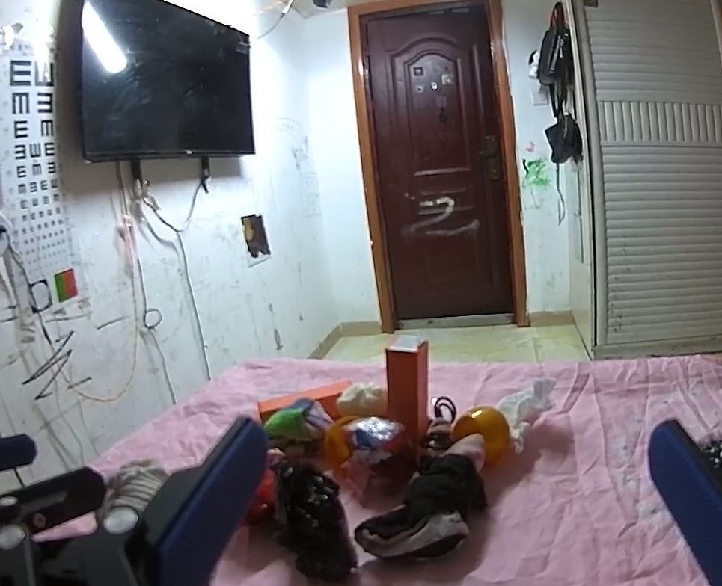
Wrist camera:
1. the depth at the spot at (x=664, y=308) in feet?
approximately 6 feet
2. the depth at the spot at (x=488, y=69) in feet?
approximately 8 feet
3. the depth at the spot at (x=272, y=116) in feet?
approximately 7 feet
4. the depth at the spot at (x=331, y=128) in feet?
approximately 9 feet
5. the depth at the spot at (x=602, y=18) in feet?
approximately 5 feet
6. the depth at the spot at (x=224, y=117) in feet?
approximately 6 feet
